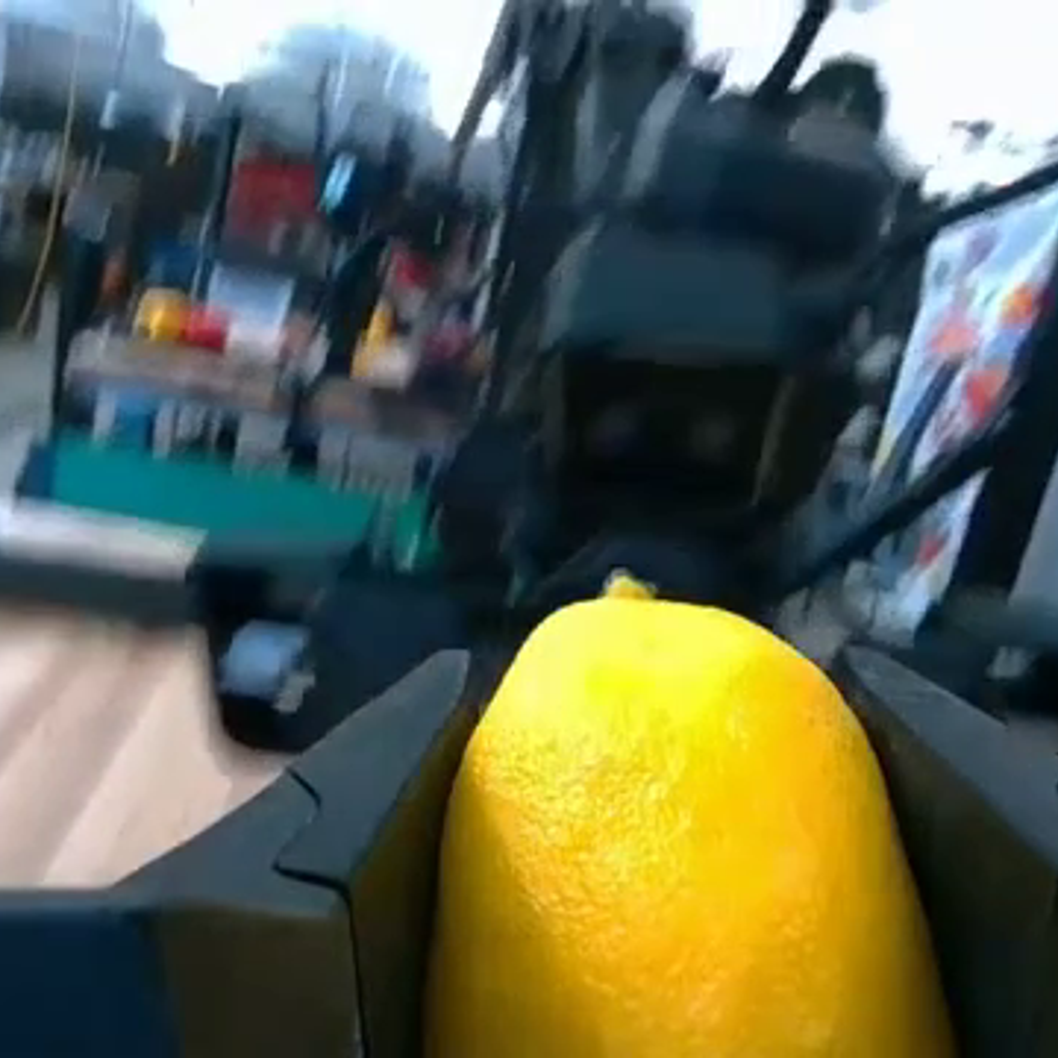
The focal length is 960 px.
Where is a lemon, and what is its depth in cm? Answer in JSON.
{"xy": [683, 921], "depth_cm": 6.9}
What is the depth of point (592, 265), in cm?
18.0
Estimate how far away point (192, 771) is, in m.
0.47
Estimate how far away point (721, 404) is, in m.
0.18
